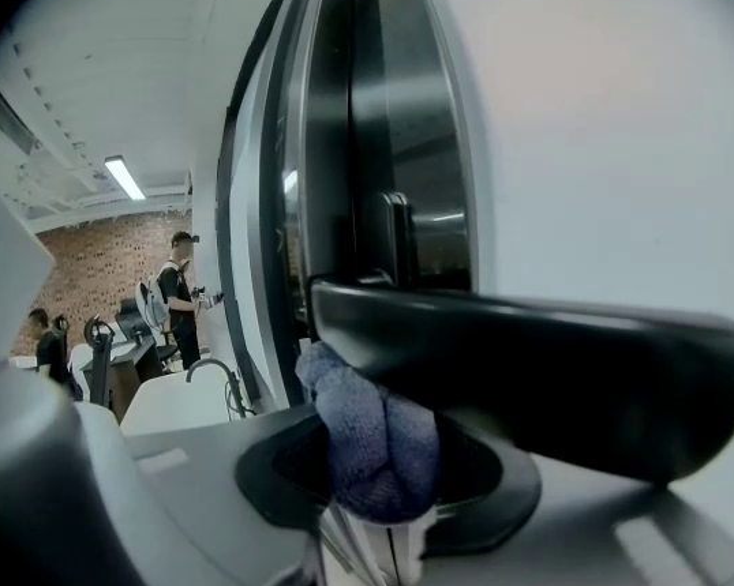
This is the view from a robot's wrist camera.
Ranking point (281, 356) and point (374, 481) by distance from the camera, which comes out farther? point (281, 356)
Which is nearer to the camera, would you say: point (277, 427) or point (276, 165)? point (277, 427)
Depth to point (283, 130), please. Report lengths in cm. 13.3
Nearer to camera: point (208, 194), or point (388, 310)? point (388, 310)
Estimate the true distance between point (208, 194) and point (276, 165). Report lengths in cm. 275.3
